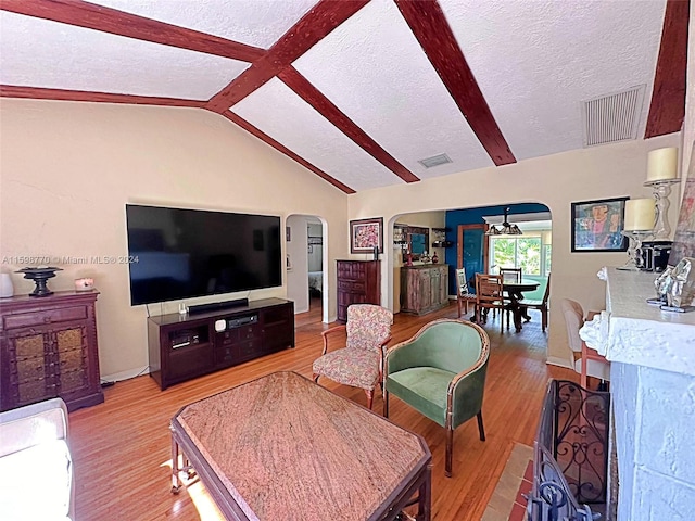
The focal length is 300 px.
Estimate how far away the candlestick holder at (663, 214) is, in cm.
155.1
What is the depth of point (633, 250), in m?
1.709
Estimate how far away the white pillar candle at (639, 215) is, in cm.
159.3
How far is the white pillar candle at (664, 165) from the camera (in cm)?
141.9
